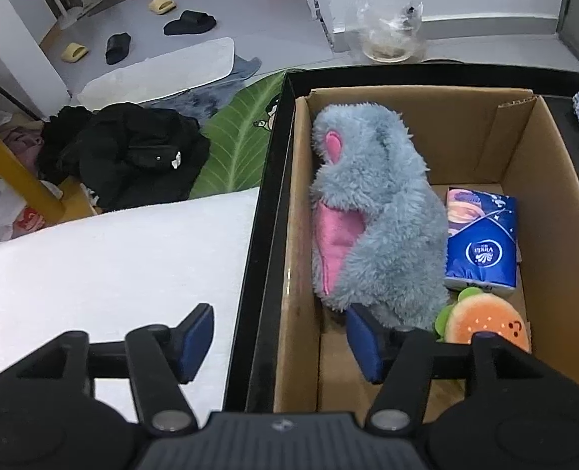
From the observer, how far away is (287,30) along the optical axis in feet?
4.11

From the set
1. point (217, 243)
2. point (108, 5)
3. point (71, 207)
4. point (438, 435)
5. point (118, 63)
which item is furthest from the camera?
point (108, 5)

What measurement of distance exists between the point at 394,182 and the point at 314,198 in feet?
0.15

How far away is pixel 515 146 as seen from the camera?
218mm

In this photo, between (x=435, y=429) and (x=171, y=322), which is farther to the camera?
(x=171, y=322)

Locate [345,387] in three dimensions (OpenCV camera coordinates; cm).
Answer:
(3.5, 9.4, 21.5)

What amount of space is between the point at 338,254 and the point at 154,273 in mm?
171

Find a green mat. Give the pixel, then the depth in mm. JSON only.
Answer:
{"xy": [236, 138], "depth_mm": 994}

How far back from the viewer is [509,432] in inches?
2.01

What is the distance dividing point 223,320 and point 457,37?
1.27 metres

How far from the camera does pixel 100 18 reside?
184.9 cm

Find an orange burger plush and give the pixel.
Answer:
(483, 325)

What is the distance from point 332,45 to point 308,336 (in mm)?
1177

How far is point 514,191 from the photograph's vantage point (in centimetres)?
23.0

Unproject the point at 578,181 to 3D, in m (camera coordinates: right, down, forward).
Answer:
(0.152, -0.026, 0.151)

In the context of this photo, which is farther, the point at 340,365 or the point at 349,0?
the point at 349,0

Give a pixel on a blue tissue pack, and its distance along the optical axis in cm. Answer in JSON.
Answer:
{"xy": [481, 239], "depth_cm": 21.5}

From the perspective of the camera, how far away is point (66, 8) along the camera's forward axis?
198.7cm

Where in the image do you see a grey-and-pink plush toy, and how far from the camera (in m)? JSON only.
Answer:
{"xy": [380, 214], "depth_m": 0.175}

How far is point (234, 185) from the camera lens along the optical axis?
907mm

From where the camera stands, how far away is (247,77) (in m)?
1.14
